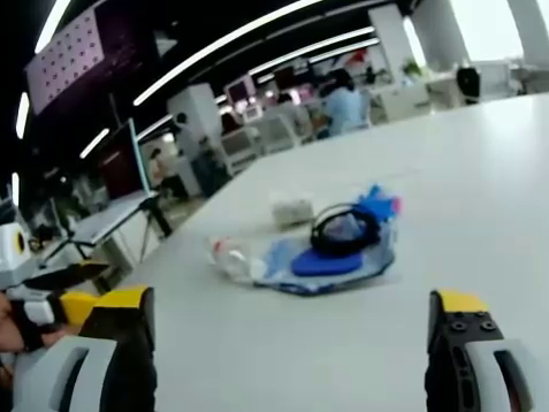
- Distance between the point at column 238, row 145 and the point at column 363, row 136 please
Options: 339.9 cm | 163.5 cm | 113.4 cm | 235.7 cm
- 235.7 cm
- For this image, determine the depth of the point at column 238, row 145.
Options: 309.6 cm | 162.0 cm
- 309.6 cm
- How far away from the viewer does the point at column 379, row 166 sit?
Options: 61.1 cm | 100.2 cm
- 61.1 cm
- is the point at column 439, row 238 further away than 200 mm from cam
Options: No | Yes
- Yes
